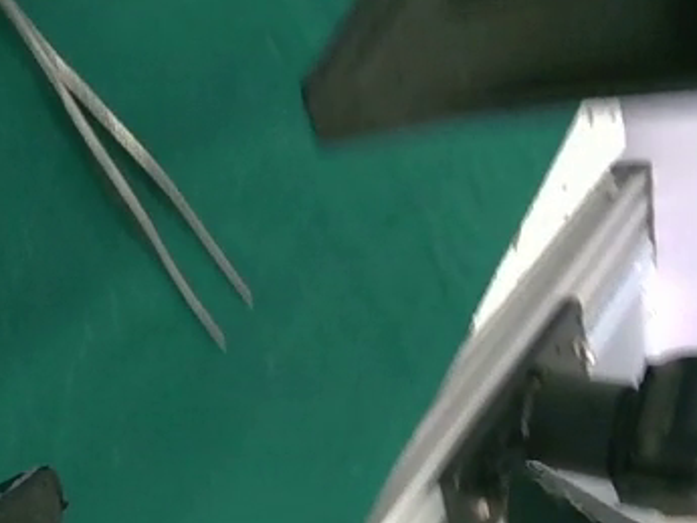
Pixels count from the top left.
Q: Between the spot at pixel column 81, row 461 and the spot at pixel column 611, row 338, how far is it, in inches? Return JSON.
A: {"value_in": 20}
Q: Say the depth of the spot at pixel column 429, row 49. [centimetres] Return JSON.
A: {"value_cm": 15}
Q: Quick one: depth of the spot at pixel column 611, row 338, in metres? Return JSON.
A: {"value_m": 0.65}
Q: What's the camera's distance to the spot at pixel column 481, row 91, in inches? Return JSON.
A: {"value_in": 6}
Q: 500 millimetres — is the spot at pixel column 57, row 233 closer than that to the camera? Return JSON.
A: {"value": true}
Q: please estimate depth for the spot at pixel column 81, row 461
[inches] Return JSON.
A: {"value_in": 9}
